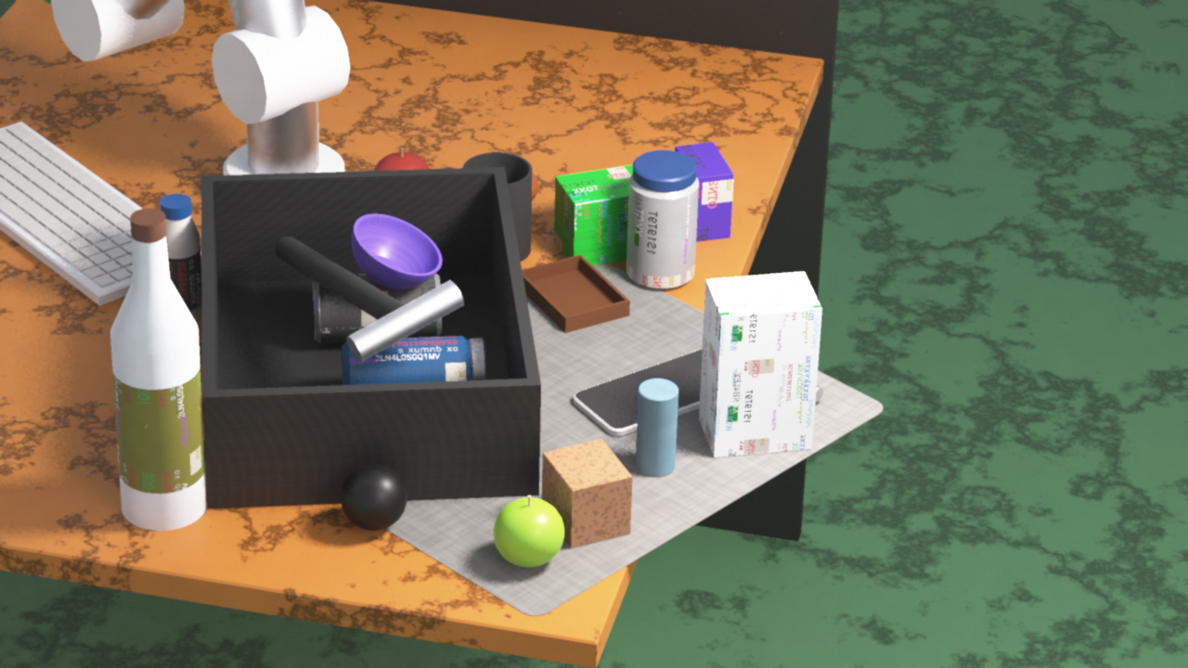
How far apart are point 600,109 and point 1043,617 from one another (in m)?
0.874

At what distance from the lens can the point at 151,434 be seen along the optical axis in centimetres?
284.0

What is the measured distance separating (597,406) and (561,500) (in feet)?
0.663

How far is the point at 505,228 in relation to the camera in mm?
3123

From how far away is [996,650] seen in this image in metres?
3.882

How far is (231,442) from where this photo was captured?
2.888 metres

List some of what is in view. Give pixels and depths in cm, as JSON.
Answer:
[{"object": "bottle", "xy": [183, 250], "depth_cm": 314.3}]

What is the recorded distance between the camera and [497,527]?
284.2cm

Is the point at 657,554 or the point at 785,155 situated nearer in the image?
the point at 785,155

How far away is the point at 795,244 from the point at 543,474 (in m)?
1.001

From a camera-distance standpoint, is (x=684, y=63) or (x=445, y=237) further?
(x=684, y=63)

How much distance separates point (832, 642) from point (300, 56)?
1059mm

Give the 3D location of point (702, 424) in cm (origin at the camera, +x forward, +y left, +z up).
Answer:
(305.3, -10.2, -8.5)

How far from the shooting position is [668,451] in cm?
297.2

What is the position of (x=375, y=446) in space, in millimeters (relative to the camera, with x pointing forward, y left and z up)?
(2906, 196, -101)

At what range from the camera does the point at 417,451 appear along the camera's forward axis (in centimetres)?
291.4

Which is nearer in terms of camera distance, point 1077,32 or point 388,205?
point 388,205

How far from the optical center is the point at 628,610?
3.932m
